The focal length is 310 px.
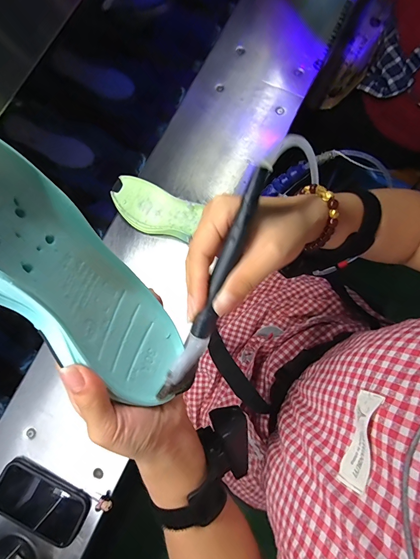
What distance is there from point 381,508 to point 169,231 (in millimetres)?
484

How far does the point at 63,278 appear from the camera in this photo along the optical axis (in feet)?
0.623

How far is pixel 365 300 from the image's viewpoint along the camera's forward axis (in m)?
0.583

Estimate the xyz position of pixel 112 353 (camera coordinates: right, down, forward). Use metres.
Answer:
(-0.068, 0.052, 0.216)

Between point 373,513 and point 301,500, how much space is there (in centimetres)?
6.4

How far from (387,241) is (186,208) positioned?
0.368 m

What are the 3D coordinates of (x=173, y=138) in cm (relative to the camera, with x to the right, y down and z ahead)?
(-7.7, -29.5, 64.0)

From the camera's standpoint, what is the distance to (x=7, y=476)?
1.727ft

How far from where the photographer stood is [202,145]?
2.130ft

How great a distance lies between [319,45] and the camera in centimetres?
67.3

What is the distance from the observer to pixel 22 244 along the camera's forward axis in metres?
0.169

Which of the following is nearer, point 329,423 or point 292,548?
point 292,548

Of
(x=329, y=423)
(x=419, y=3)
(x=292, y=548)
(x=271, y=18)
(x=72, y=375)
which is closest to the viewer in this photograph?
(x=72, y=375)

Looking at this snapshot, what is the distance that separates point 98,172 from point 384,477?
28.71 inches

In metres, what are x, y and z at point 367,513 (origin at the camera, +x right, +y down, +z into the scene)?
(0.097, 0.145, 0.191)

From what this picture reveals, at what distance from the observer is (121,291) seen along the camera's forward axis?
9.19 inches

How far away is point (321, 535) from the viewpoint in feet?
0.683

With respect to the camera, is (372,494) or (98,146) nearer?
(372,494)

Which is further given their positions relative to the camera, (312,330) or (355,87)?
(355,87)

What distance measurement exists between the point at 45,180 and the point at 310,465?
0.920 ft

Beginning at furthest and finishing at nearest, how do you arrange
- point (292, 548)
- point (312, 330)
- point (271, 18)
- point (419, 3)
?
point (271, 18), point (419, 3), point (312, 330), point (292, 548)

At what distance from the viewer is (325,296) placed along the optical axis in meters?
0.541

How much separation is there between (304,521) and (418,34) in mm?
859
